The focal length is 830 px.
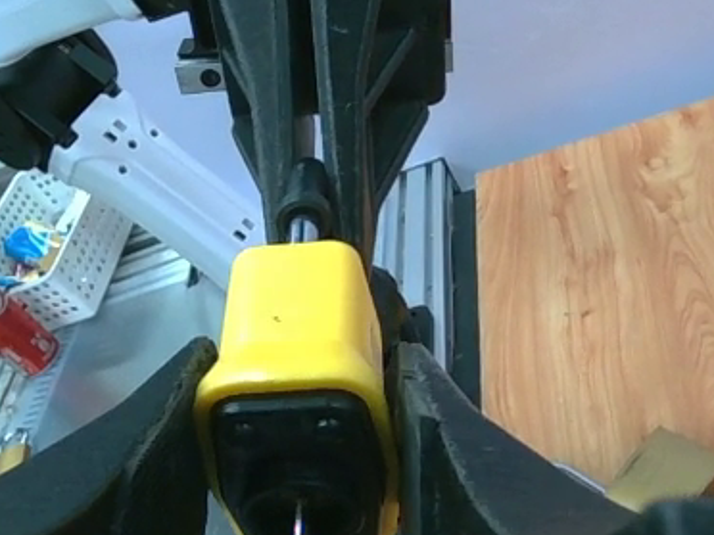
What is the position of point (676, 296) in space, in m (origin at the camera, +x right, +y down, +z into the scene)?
(0.237, 0.021, 0.618)

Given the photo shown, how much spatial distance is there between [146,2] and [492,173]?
51.6cm

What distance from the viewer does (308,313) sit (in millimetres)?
129

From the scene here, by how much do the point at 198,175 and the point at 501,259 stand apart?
302mm

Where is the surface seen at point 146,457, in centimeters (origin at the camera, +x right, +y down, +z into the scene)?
(-2.3, 2.1, 9.2)

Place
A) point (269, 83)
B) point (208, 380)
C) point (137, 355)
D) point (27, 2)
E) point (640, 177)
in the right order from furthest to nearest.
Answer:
point (137, 355), point (640, 177), point (27, 2), point (269, 83), point (208, 380)

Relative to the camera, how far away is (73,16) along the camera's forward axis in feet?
1.320

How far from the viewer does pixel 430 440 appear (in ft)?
0.323

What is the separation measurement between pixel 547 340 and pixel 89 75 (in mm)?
387

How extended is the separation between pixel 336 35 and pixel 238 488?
3.89 inches

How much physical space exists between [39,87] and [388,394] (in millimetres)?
442

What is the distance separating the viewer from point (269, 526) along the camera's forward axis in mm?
123

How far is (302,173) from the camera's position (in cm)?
16.9

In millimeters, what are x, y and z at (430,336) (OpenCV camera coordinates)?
(62, 58, 702)

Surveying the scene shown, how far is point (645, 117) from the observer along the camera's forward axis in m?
0.808

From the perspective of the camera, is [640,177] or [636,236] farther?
[640,177]

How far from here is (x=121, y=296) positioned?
981 mm

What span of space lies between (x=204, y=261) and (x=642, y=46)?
18.31 inches

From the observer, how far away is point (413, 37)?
211mm

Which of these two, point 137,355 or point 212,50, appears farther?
point 137,355

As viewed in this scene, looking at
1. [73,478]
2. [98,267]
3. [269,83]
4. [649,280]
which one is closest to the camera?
[73,478]

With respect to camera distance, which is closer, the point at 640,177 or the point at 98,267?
the point at 640,177

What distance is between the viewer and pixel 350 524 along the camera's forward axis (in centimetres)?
12.2
